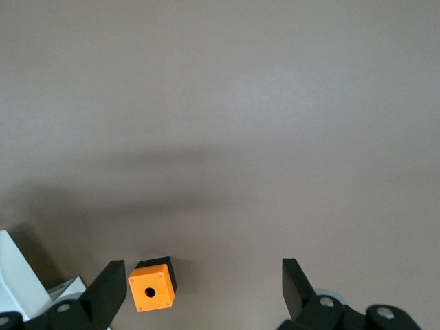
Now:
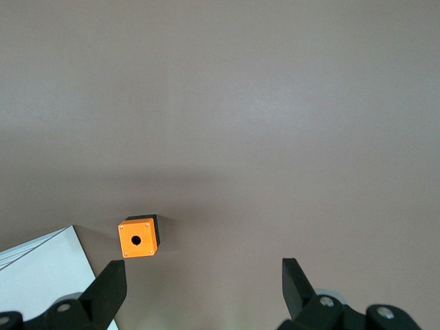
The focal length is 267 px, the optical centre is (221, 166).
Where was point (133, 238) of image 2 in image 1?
[147, 290]
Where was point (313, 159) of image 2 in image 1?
[344, 179]
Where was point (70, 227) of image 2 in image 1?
[77, 278]
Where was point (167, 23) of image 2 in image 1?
[158, 39]
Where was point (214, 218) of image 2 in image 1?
[235, 256]
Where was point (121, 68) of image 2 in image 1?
[111, 97]
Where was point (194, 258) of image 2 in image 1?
[216, 299]
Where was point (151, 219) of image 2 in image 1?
[165, 266]
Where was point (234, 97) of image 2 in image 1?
[246, 117]
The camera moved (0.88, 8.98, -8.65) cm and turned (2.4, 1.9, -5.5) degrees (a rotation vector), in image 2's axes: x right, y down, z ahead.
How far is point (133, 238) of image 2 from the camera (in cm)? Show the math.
In image 1: (147, 290)
Lens distortion: small
Without the rotation = (147, 290) rotated by (-2.4, -1.9, 5.5) degrees = (123, 297)
Disparity in y = 297 - 238 = 59 px
Pixels from centre = 297 - 166 = 131 px
Depth = (focal length · move down - pixels from centre · move ahead) / disparity = (267 · 8.98 - 131 · (-8.65)) / 59 = (2397.66 - (-1133.15)) / 59 = 3530.81 / 59 = 59.8 cm
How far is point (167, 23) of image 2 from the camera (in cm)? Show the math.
In image 1: (158, 39)
Lens distortion: small
Without the rotation = (158, 39) rotated by (-2.4, -1.9, 5.5) degrees = (162, 46)
Disparity in y = 46 - 23 = 23 px
Pixels from centre = 46 - 166 = -120 px
Depth = (focal length · move down - pixels from centre · move ahead) / disparity = (267 · 8.98 - (-120) · (-8.65)) / 23 = (2397.66 - 1038) / 23 = 1359.66 / 23 = 59.1 cm
